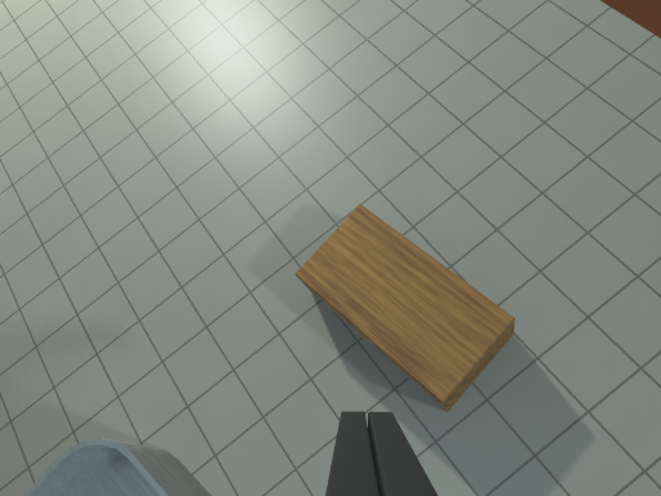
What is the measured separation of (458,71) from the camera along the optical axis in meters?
0.340

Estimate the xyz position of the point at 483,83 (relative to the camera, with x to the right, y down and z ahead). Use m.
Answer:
(0.087, -0.094, 0.333)

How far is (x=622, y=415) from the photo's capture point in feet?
0.821

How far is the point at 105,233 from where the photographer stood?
14.25 inches

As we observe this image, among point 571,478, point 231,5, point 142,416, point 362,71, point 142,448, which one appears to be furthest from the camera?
point 231,5

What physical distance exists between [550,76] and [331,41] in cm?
13.7

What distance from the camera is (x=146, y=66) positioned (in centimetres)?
41.0

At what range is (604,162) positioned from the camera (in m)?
0.296

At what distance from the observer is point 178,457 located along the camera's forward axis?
29.4cm

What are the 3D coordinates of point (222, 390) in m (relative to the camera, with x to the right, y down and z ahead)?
(-0.056, 0.074, 0.302)

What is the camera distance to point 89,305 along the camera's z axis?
344 millimetres

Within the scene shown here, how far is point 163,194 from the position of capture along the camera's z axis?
14.25 inches

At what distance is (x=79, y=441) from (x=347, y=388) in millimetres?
149

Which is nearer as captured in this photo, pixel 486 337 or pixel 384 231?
pixel 486 337

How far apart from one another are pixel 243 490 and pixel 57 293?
0.168 metres

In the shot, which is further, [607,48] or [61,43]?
[61,43]

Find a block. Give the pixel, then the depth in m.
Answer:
(407, 305), 0.265 m
